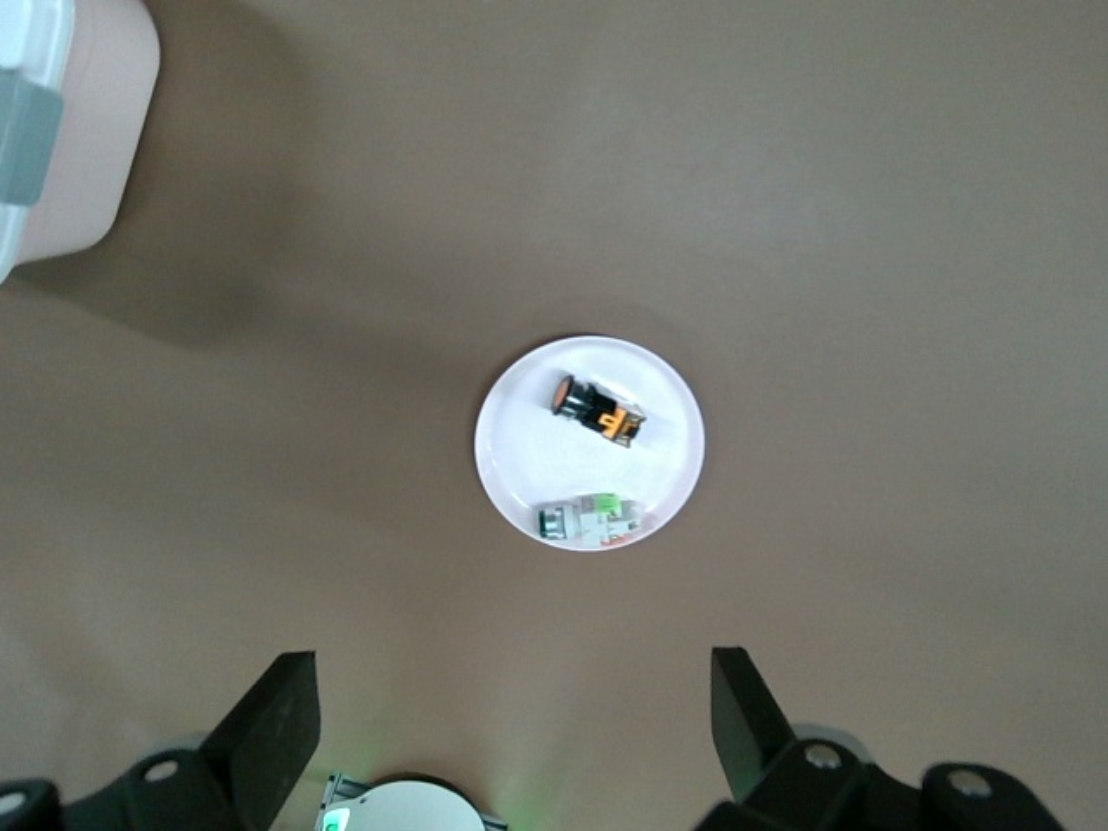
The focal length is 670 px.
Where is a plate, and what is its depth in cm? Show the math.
Position in the image: (541, 457)
Edge pixels: (475, 443), (703, 443)
Span in the image = 703 - 475 = 228 px
True span ≈ 18.6 cm
Depth = focal length * true span / span in the image = 670 * 18.6 / 228 = 54.7 cm
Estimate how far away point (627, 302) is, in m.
0.526
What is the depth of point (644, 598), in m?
0.603
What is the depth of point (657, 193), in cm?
50.1
